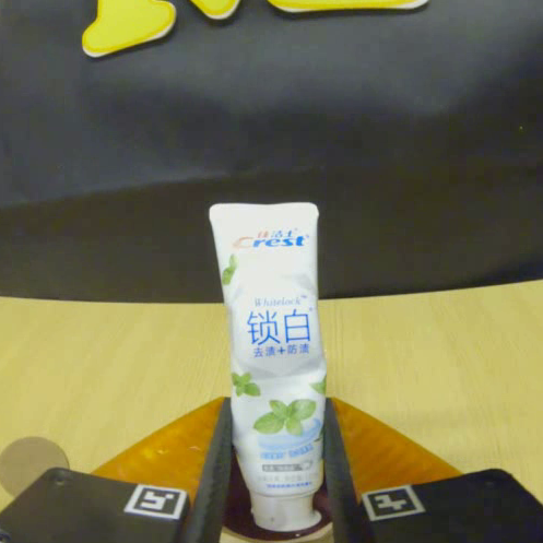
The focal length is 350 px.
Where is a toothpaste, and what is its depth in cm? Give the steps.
Pixel: (274, 343)
Endpoints: (230, 369), (326, 364)
Size in the image = √((326 − 230)² + (369 − 364)²) = 96 px
Actual size ≈ 3.4 cm
Distance = focal length × actual size ÷ size in the image = 350 × 3.4 ÷ 96 = 12.4 cm
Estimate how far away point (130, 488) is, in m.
0.06
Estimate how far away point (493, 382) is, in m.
0.27
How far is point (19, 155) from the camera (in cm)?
35.0
